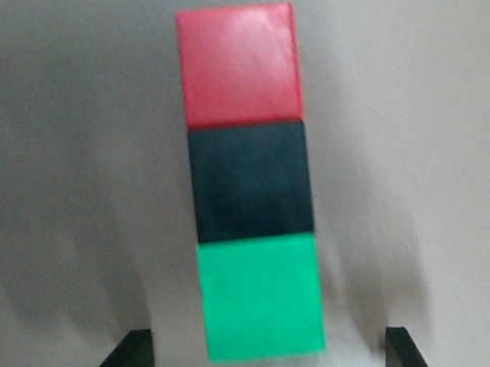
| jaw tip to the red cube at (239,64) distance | 11 cm |
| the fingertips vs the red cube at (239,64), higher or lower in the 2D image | lower |
